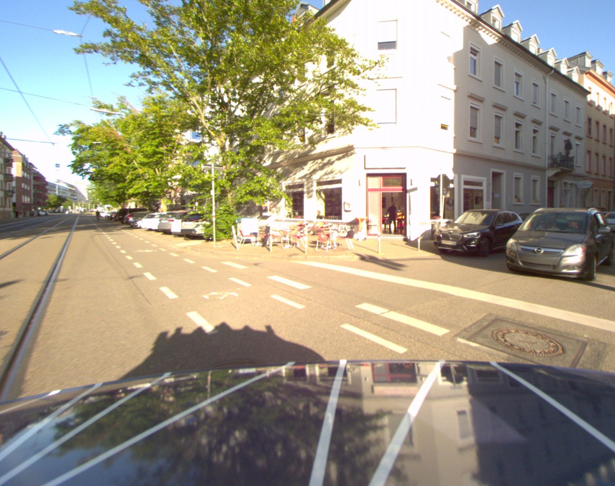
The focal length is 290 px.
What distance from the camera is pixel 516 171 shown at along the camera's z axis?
17213 mm

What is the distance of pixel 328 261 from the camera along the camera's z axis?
380 inches

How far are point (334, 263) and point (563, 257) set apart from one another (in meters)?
5.91

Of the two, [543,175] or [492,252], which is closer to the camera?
[492,252]

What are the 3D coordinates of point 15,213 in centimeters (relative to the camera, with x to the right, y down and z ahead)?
(-6190, -686, 7087)

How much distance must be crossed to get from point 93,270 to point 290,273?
563 centimetres

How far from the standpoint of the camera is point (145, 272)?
29.1ft

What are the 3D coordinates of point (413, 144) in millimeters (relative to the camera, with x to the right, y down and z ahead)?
(4988, -4626, 12845)

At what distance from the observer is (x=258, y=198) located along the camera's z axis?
12.5 metres

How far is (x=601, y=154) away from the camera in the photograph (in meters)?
24.5

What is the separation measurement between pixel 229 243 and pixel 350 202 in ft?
19.8

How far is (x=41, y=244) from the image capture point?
1610 cm

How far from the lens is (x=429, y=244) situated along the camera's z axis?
13250 mm

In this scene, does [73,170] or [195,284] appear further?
[73,170]

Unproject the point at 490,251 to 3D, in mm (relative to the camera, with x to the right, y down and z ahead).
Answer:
(6336, 315, 9431)

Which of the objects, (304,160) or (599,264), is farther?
(304,160)

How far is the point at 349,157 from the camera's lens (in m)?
13.1

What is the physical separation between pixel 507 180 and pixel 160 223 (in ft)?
72.5

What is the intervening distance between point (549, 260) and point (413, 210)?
7.64 m

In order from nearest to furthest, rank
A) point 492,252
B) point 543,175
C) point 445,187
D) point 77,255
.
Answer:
point 492,252, point 445,187, point 77,255, point 543,175

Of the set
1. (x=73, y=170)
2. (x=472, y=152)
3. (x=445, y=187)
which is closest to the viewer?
(x=445, y=187)

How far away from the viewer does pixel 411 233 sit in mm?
13378

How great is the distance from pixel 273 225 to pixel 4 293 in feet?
47.8
